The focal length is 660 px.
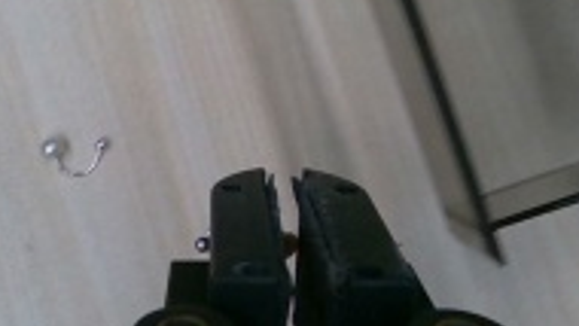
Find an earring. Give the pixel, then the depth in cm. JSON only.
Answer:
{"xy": [74, 156], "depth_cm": 16.0}

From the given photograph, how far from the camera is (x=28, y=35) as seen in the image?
6.24 inches

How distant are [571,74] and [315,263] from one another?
0.12 m

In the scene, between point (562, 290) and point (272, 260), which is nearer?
point (272, 260)

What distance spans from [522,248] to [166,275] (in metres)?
0.09

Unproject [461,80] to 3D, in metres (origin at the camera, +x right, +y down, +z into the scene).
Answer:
(0.043, -0.021, 0.173)

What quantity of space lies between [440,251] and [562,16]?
6.7cm

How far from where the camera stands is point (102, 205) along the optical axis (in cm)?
16.1

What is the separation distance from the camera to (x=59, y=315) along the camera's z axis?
0.16 meters

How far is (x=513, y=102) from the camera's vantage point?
17.5 cm

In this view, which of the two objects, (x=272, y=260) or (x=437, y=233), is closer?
(x=272, y=260)

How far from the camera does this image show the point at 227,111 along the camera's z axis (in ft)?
0.54

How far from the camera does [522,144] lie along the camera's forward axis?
0.577ft

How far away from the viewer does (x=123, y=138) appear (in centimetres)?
16.2

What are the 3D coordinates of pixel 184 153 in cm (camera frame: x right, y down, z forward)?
(-2.7, -0.2, 16.4)

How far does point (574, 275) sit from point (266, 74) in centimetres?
9.4

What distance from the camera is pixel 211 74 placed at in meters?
0.17
